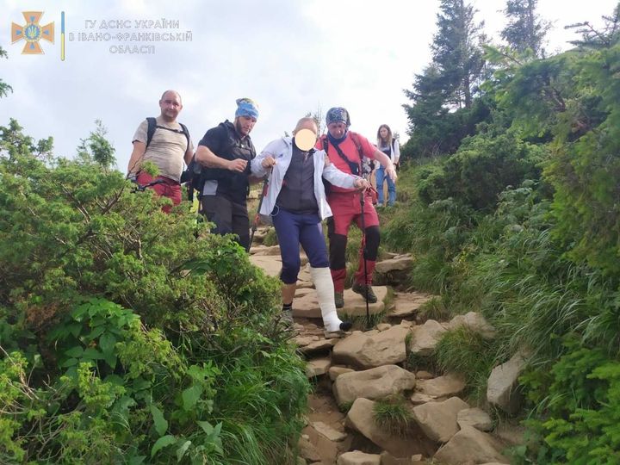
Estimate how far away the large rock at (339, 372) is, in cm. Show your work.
Edges: (331, 380), (353, 369)
True size: about 22.1 cm
Size in the image = sqrt((353 - 331)^2 + (380 - 369)^2) = 25 px
Focal length: about 470 px
Depth = focal length * true size / size in the image = 470 * 22.1 / 25 = 415.5 cm
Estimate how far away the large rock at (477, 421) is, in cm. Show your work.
Edges: (457, 416), (493, 422)
True size: about 25.5 cm
Size in the image = sqrt((493 - 457)^2 + (422 - 416)^2) = 36 px
Depth = focal length * true size / size in the image = 470 * 25.5 / 36 = 332.9 cm
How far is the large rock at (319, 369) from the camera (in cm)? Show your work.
Edges: (305, 370), (330, 365)
True size: about 23.1 cm
Size in the image = sqrt((330 - 305)^2 + (370 - 365)^2) = 25 px
Depth = focal length * true size / size in the image = 470 * 23.1 / 25 = 434.3 cm
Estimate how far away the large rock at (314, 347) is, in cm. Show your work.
Edges: (297, 349), (336, 342)
True size: about 38.3 cm
Size in the image = sqrt((336 - 297)^2 + (349 - 342)^2) = 40 px
Depth = focal length * true size / size in the image = 470 * 38.3 / 40 = 450.0 cm
